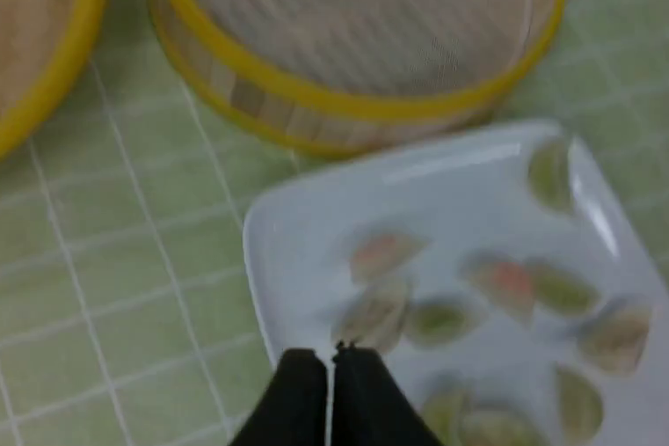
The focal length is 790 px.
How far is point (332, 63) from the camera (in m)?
0.456
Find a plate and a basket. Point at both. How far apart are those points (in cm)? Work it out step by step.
Plate: pixel (441, 193), depth ≈ 46.9 cm
Basket: pixel (356, 41), depth ≈ 46.7 cm
Offset in the image plane ≈ 10.2 cm
Depth offset = 46.9 - 46.7 = 0.2 cm
Total distance = √(offset in the image plane² + depth offset²) = √(10.2² + 0.2²) = 10.2 cm
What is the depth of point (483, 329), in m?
0.444
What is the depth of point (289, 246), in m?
0.434
